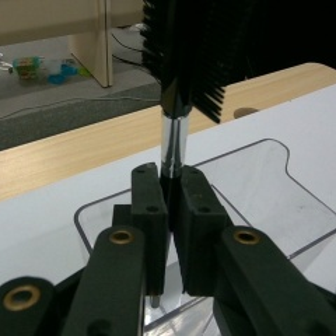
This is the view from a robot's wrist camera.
> What's the z-distance of the brush @ (183, 52) from the camera?
approximately 7.8 cm
> Roughly how far is the spot at (252, 126) from the brush @ (183, 52) in the actual scene?
approximately 31.7 cm
> Determine whether the spot at (252, 126) is located at a distance greater than 30 cm from the camera. (yes/no)
yes
> Depth to the spot at (175, 187), please.
approximately 10.5 cm
> How far is the spot at (324, 231) from where the picture was taken?
approximately 16.8 cm
> What's the difference between how far the spot at (69, 42) is and how far the spot at (248, 167) is from the camera?
approximately 167.4 cm
> Given the spot at (324, 211) and the spot at (302, 108), return the one closer to the camera.
the spot at (324, 211)
> Distance from the spot at (69, 42) to the spot at (324, 231)?
approximately 201.7 cm
